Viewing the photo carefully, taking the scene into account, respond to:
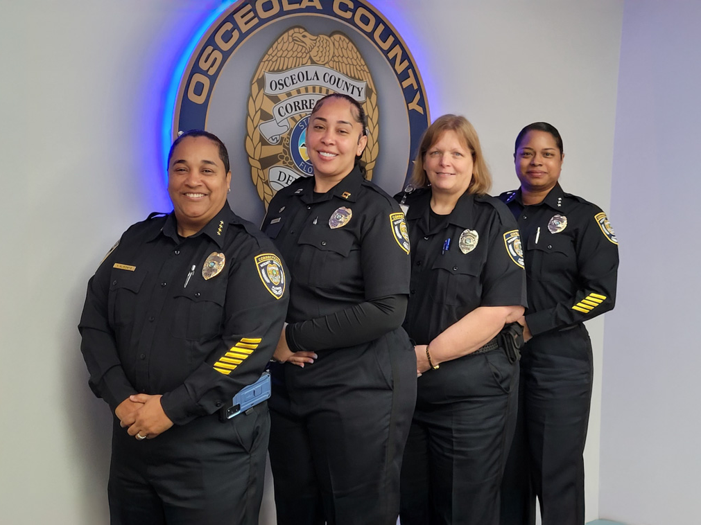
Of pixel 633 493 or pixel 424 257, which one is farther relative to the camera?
pixel 633 493

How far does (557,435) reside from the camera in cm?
270

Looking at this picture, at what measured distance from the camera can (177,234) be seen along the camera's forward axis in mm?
1963

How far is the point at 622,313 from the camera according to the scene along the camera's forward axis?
3680 mm

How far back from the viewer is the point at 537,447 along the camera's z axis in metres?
2.72

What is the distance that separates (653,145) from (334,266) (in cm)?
225

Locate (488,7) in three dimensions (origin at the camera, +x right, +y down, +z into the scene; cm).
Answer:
(62, -115, 317)

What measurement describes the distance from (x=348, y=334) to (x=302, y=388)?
24cm

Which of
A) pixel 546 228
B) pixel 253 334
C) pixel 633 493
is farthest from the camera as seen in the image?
pixel 633 493

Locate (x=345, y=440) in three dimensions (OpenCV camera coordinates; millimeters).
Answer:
(-14, 518, 2033)

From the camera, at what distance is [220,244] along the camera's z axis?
1891 millimetres

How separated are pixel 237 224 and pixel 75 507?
1000 mm

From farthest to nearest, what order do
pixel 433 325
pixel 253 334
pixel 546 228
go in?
pixel 546 228 → pixel 433 325 → pixel 253 334

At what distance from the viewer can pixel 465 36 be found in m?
3.10

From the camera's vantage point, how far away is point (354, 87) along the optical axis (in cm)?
275

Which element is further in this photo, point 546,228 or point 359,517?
point 546,228

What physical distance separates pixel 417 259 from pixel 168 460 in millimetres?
1044

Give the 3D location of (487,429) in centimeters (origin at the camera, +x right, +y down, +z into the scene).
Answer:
(45, 55, 230)

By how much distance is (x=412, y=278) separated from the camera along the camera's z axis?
238 cm

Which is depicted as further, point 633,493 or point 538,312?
point 633,493

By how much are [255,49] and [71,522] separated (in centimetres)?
165

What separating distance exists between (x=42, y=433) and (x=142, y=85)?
1.09 m

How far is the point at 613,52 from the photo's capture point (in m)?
3.66
